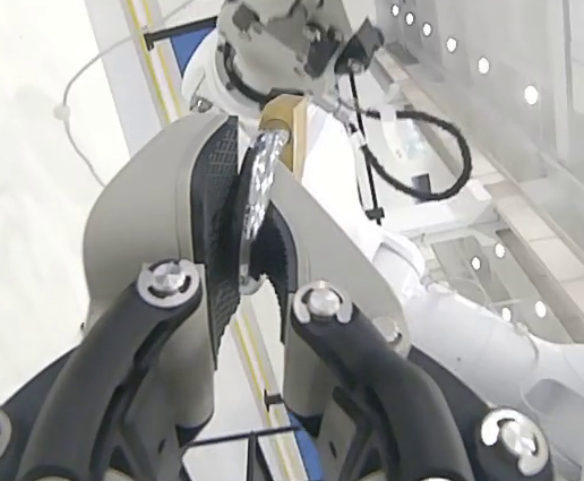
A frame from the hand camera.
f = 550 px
From the camera's point of view, is point <207, 464> or point <444, 424> farther away?
Answer:
point <207, 464>
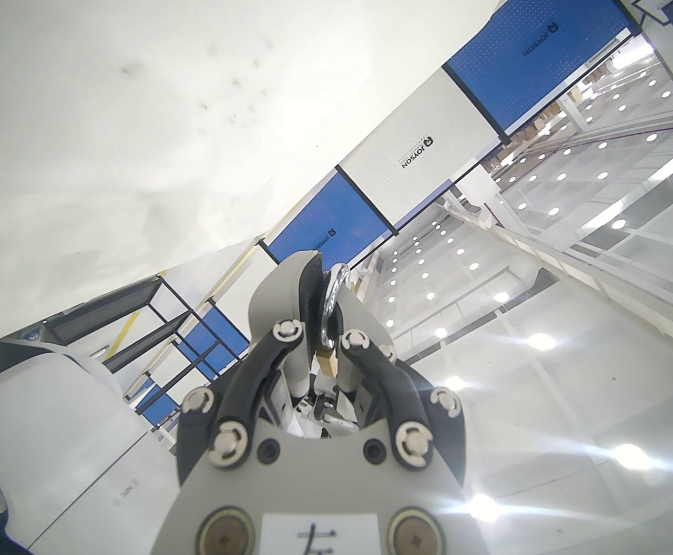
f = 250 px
From the camera's point of view, is point <139, 91> or point <541, 182> farther away?
Answer:
point <541, 182>
